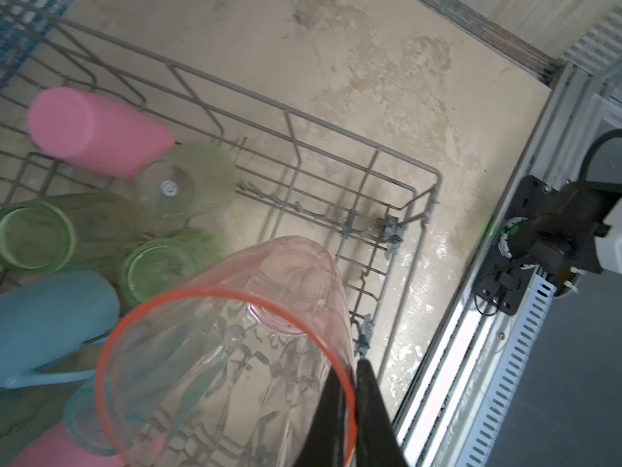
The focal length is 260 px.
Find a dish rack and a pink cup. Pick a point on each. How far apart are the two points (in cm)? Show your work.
Dish rack: pixel (330, 183), depth: about 39.4 cm
Pink cup: pixel (91, 132), depth: about 23.4 cm
Gap in the image plane: about 20.2 cm
Depth gap = 39.4 - 23.4 = 16.0 cm
Distance = sqrt(gap in the image plane^2 + depth gap^2) = sqrt(20.2^2 + 16.0^2) = 25.8 cm
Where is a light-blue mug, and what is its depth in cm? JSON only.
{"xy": [55, 313], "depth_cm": 25.0}
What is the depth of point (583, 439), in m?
0.378
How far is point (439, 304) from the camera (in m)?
0.389
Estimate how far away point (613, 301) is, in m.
0.405
